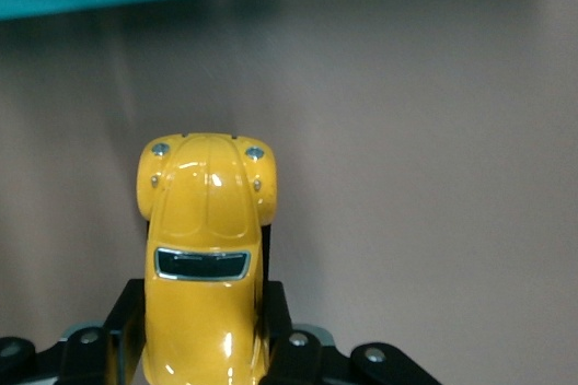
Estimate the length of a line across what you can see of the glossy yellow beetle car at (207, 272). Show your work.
Actual size ~ 3.8 cm
Endpoints: (146, 272), (263, 272)
Size in pixels = 263 - 146 = 117 px
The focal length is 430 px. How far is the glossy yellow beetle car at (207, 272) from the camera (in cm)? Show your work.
Depth = focal length * actual size / size in pixels = 430 * 3.8 / 117 = 14.0 cm
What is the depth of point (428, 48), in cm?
20.4
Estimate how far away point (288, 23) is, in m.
0.20
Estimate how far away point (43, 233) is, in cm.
22.2
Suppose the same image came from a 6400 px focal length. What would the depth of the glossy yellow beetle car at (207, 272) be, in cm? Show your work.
Depth = focal length * actual size / size in pixels = 6400 * 3.8 / 117 = 207.9 cm
